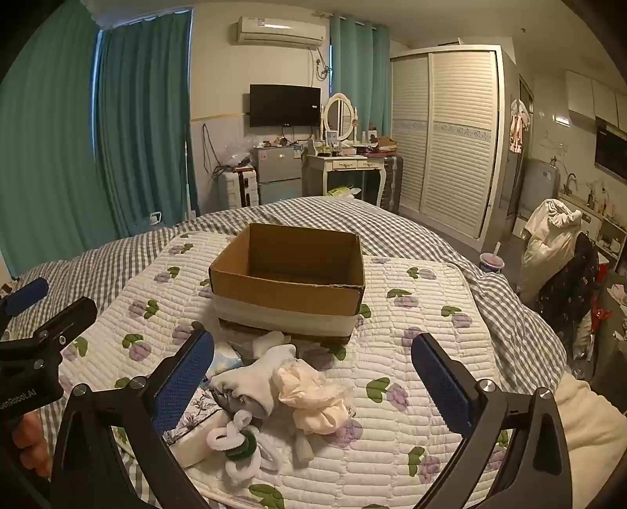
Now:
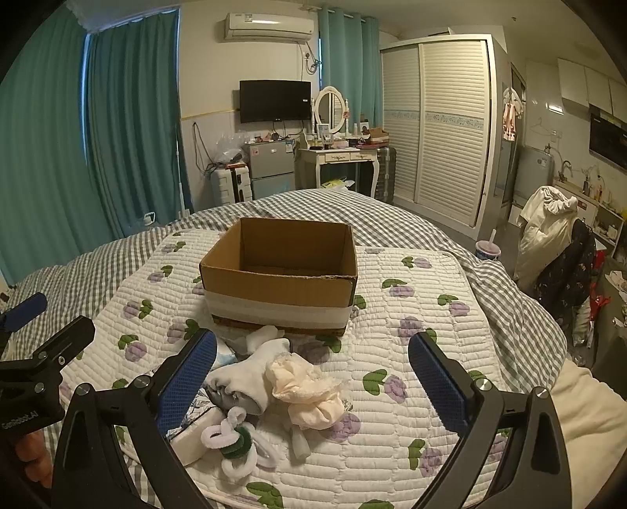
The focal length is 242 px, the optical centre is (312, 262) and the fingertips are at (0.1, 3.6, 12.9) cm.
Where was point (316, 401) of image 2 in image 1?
[321, 407]
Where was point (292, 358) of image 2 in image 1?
[298, 364]
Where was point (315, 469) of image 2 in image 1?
[317, 473]
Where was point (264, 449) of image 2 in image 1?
[268, 452]
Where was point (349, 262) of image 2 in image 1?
[357, 272]
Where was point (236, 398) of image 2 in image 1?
[243, 402]
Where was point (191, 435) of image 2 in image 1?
[196, 437]
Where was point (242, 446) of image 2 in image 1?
[247, 448]
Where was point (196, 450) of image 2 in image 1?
[200, 452]
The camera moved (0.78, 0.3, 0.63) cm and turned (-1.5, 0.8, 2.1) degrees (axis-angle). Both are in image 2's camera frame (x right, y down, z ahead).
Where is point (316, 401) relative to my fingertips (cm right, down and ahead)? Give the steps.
Match in image 1: (321, 407)
Lens distortion: too large to triangulate
Depth by eye ≈ 21.4 cm
Right of the camera ≈ 0.4 cm
Down from the camera ≈ 14.0 cm
Offset = (right, down, depth) - fingertips = (0.4, 14.0, 21.4) - (0.1, 3.6, 12.9) = (0.3, 10.4, 8.5) cm
Between the fingers? no
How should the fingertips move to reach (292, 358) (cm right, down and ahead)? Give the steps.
Match in image 1: (298, 364)
Lens distortion: small
Without the rotation = (298, 364) rotated by (1.5, -0.8, -2.1) degrees = (298, 357)
Parallax in x = 298 - 292 = 6 px, too small to triangulate
Depth by eye ≈ 26.0 cm
Right of the camera ≈ -2.3 cm
Down from the camera ≈ 10.9 cm
Offset = (right, down, depth) - fingertips = (-2.3, 10.9, 26.0) - (0.1, 3.6, 12.9) = (-2.4, 7.3, 13.1) cm
Between the fingers? no
